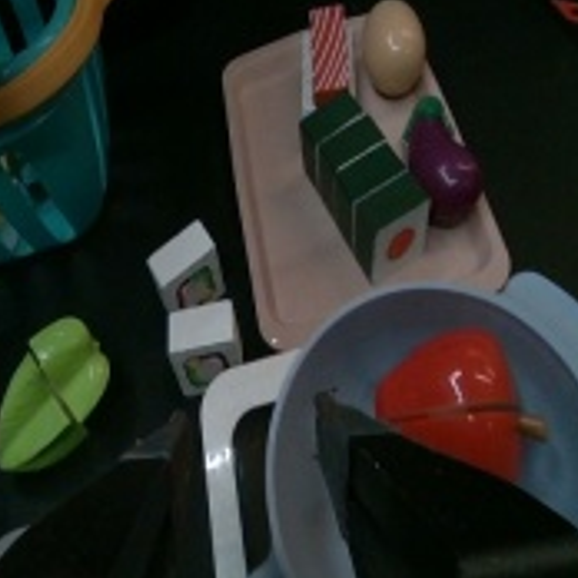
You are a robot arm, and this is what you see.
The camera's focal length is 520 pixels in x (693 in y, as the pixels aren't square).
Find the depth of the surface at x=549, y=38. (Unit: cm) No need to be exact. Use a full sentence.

Measured from the camera, the surface at x=549, y=38 is 43cm away.

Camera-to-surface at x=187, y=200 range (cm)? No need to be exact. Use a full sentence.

The surface at x=187, y=200 appears at a camera distance of 38cm.

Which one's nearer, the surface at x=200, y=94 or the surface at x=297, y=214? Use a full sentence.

Of the surface at x=200, y=94 and the surface at x=297, y=214, the shallower in depth is the surface at x=297, y=214.

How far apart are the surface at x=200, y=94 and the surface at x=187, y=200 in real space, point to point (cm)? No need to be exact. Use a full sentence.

The real-world distance between the surface at x=200, y=94 and the surface at x=187, y=200 is approximately 9cm.

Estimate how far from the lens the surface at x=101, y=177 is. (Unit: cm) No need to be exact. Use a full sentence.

The camera's distance to the surface at x=101, y=177 comes out to 35cm.

